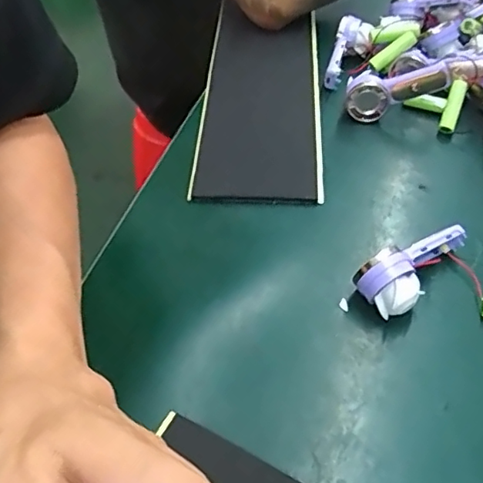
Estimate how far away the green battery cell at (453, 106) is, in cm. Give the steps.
Edge pixels: (461, 79), (444, 134)
Actual size ≈ 5.3 cm
Size in pixels = √((461 − 444)² + (134 − 79)²) = 58 px
Focal length ≈ 550 px
Distance = focal length × actual size ÷ size in pixels = 550 × 5.3 ÷ 58 = 50.3 cm
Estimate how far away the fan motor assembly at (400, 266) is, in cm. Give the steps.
Edge pixels: (376, 310), (461, 226)
Actual size ≈ 8.4 cm
Size in pixels = √((461 − 376)² + (310 − 226)²) = 120 px
Distance = focal length × actual size ÷ size in pixels = 550 × 8.4 ÷ 120 = 38.5 cm
